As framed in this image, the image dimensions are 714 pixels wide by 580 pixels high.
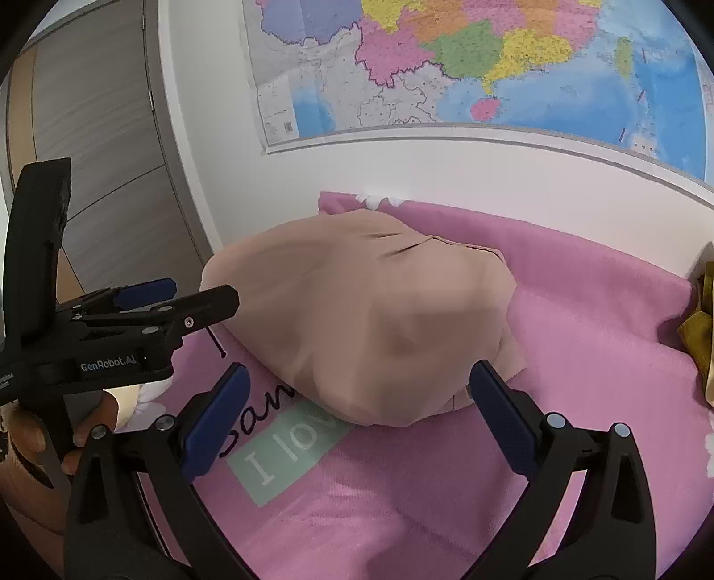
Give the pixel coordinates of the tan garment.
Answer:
(366, 321)

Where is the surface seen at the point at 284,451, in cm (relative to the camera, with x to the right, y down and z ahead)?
(-4.6, 9.8, 14.8)

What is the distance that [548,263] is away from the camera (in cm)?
21.0

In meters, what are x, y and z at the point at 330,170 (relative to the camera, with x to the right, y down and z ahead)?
(-0.043, -0.192, 0.394)

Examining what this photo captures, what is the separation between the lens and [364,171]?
0.346 meters

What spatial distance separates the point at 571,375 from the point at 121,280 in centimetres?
146.4

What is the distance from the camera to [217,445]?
72 mm

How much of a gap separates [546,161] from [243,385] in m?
0.269

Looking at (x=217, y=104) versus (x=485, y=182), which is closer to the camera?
(x=485, y=182)

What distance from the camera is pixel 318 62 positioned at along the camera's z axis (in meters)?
0.292

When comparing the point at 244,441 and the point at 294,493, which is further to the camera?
the point at 244,441

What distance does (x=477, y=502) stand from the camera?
10.3cm

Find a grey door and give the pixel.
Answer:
(98, 147)

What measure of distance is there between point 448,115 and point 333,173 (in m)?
0.213

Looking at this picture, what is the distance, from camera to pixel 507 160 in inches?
8.07

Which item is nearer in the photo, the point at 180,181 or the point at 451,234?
the point at 451,234

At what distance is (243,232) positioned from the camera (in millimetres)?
832

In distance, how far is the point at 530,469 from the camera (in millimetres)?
55

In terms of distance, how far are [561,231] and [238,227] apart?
2.958 ft
